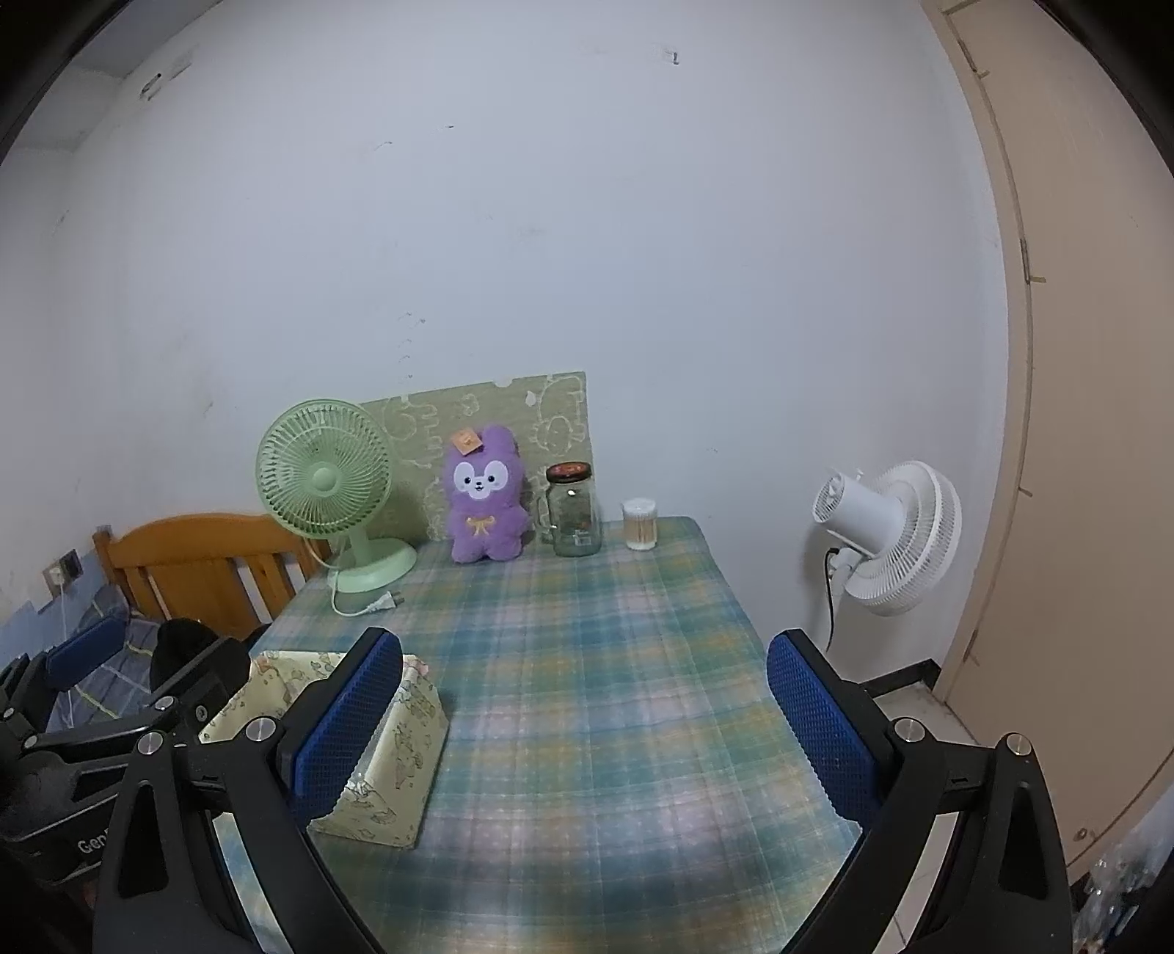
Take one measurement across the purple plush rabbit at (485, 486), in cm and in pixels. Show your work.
Physical size ≈ 21.6 cm
Edges: (482, 430), (490, 558)
Apparent size = sqrt((490 - 482)^2 + (558 - 430)^2) = 128 px
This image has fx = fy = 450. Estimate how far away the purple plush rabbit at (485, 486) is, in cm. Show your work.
Distance from the camera = focal length * physical size / apparent size = 450 * 21.6 / 128 = 75.9 cm
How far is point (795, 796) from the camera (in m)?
0.287
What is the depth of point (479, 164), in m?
0.592
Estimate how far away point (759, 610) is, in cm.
93.8
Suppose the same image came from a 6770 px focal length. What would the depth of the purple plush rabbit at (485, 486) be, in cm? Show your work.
Distance from the camera = focal length * physical size / apparent size = 6770 * 21.6 / 128 = 1142.4 cm
